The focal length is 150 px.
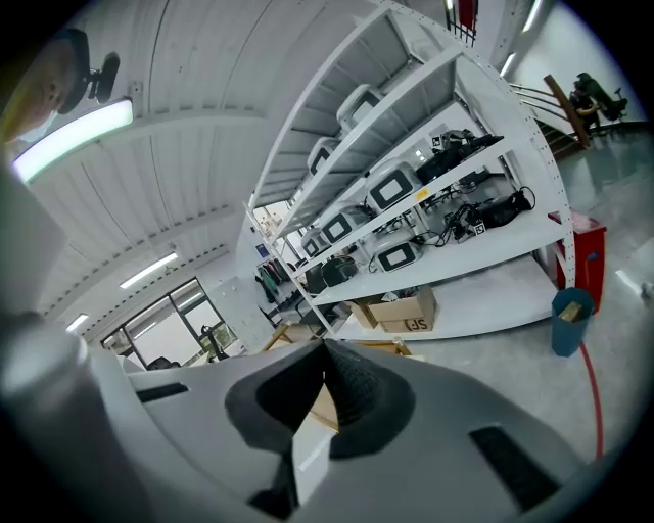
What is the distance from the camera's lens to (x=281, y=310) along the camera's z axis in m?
4.389

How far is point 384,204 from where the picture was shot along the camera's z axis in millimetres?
878

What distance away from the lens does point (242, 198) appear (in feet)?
9.260

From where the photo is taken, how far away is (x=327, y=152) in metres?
0.863

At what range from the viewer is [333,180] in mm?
1093

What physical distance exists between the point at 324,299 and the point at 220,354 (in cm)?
195.1

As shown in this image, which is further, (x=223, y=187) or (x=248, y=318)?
(x=248, y=318)

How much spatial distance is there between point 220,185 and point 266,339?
355.2cm

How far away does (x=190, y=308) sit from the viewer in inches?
131.65

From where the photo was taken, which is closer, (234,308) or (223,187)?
(223,187)

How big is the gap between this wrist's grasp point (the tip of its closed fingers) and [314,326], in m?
2.314

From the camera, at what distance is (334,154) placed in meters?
0.718

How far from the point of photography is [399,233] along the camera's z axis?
975 mm

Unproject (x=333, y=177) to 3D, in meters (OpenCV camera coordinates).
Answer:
(0.056, -0.653, 1.034)

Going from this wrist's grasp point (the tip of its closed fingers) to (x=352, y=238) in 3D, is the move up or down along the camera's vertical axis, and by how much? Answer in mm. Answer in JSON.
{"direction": "up", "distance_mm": 225}

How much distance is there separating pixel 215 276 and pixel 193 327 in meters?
1.532

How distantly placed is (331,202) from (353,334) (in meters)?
1.388

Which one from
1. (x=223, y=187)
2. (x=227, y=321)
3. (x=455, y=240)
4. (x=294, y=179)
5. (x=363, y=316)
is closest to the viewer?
(x=455, y=240)

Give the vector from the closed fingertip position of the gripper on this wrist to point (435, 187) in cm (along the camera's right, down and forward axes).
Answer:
(46.8, -38.7, 42.2)

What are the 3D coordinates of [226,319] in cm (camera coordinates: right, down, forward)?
(-248.1, 130.8, 336.9)

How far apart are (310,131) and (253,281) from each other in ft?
13.785

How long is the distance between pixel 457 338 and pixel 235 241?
4.794m

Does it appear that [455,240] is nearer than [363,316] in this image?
Yes

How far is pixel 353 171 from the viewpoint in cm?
111.6

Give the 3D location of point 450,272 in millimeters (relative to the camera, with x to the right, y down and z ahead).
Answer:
(626, 27, 659)

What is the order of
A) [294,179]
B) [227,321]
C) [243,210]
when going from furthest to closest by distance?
[227,321] > [243,210] > [294,179]

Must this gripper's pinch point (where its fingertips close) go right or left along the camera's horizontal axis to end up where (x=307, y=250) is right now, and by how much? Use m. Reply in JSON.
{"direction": "left", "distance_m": 0.193}
